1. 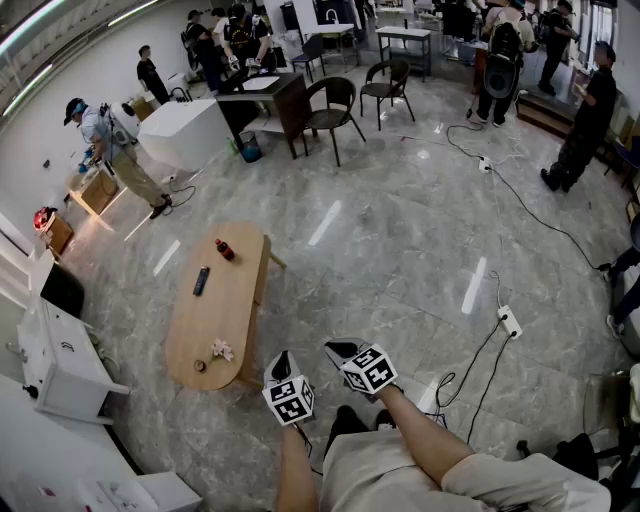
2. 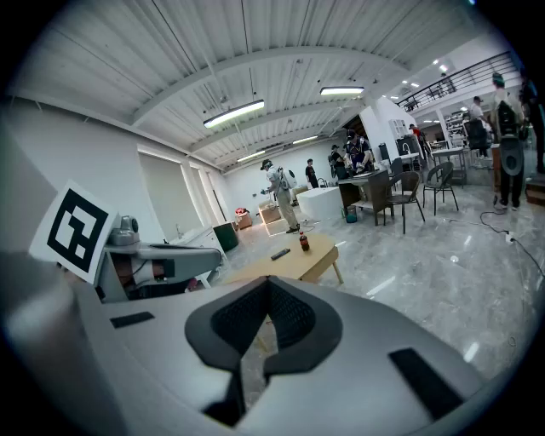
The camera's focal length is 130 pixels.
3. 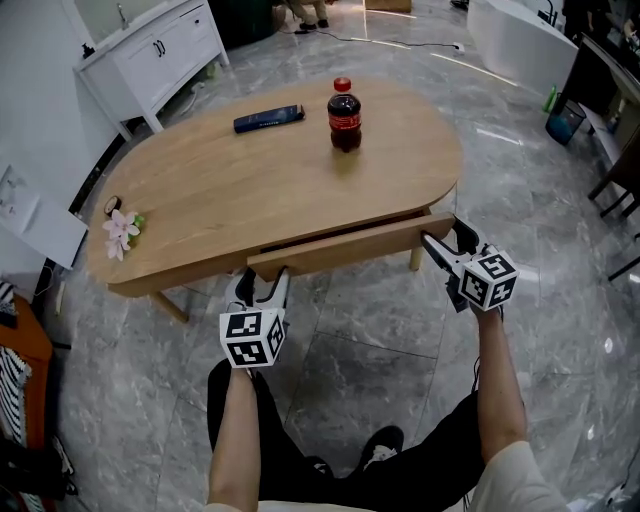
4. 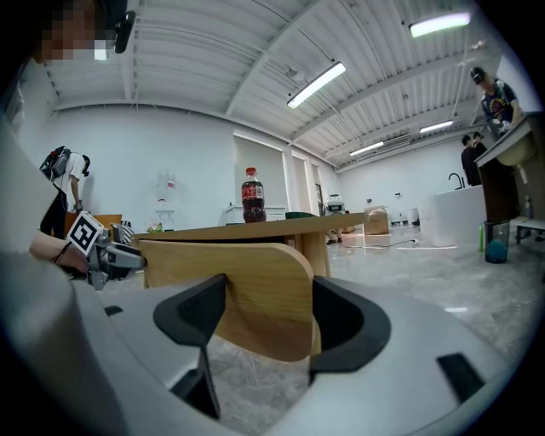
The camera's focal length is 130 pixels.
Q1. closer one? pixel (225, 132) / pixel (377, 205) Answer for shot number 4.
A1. pixel (225, 132)

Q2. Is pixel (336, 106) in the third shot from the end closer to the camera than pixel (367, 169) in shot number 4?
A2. yes

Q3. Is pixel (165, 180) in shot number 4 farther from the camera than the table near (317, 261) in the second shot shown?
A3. yes

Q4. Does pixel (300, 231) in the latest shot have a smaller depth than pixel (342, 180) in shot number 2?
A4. yes

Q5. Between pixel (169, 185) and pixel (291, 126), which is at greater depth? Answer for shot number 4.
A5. pixel (291, 126)

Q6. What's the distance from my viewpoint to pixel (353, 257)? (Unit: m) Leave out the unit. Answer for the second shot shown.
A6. 1.28

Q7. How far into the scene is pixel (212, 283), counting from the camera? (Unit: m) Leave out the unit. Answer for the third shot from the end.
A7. 1.74

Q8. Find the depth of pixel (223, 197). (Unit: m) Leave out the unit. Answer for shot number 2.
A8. 4.86

